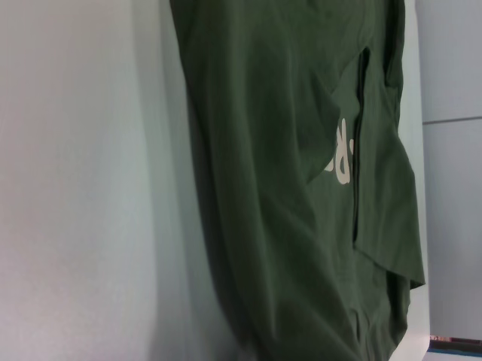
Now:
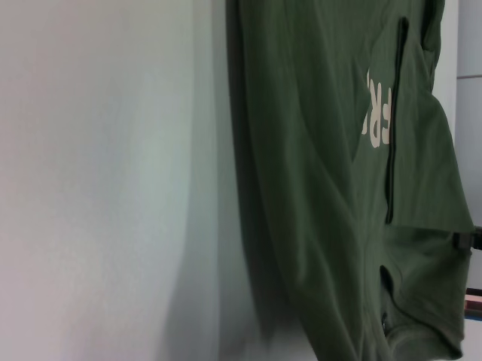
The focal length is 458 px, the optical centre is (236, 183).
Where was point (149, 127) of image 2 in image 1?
[12, 282]
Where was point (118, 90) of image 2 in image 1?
out of view
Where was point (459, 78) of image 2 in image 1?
[425, 124]
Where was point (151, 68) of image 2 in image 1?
[16, 201]
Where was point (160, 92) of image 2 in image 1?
[32, 230]
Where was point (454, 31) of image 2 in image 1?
[417, 75]
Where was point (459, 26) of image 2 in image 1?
[421, 70]
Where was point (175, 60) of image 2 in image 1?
[57, 181]
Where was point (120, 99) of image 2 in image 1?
out of view
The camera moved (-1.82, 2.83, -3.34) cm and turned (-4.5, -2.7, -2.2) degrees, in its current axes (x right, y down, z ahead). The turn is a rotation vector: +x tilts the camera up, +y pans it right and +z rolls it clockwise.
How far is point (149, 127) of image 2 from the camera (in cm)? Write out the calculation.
In image 1: (12, 282)
Lens distortion: small
Corrected for the turn = (12, 282) rotated by (4.5, 2.7, 2.2) degrees = (38, 235)
Disparity in x = 38 - 149 = -111 px
Pixels from centre = 38 - 236 = -198 px
Depth = (focal length · move right - pixels from centre · move ahead) / disparity = (458 · (-1.82) - (-198) · (-3.34)) / (-111) = (-833.56 - 661.32) / (-111) = -1494.88 / (-111) = 13.5 cm
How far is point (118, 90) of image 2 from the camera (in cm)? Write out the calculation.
In image 1: out of view, so can't triangulate
Depth by eye ≈ 12.6 cm
